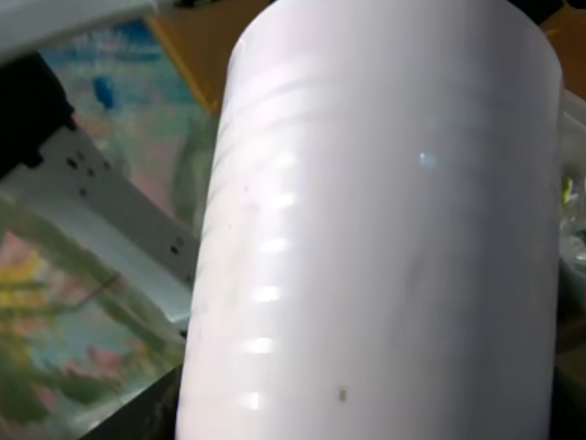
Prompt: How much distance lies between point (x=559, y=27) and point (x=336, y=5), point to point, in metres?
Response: about 1.037 m

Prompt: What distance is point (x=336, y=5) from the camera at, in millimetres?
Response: about 85 mm

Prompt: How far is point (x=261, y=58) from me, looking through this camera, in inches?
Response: about 3.7 in

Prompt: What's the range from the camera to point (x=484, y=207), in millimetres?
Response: about 75 mm

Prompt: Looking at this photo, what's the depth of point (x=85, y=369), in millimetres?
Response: about 1354 mm

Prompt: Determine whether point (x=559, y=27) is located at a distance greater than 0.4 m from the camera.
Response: yes

